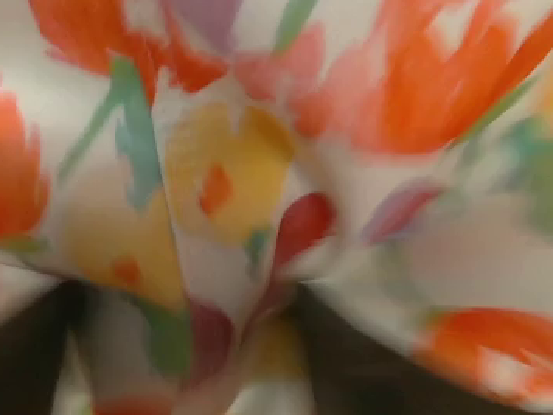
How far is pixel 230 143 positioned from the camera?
0.314 feet

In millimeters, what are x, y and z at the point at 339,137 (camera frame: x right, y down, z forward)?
(10, -11, 98)

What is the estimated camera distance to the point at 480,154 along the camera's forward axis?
0.358ft

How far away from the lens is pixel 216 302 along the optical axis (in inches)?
4.03

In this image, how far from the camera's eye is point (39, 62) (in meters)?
0.09

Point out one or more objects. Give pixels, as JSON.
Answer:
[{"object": "flowery skirt", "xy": [218, 142]}]

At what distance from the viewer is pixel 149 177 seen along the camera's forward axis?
9.3 cm

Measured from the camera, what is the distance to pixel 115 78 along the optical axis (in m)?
0.09

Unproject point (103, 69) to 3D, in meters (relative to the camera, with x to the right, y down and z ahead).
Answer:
(-0.026, -0.021, 0.088)

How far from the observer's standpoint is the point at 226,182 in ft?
0.32

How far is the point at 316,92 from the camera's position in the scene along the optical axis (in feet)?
0.31
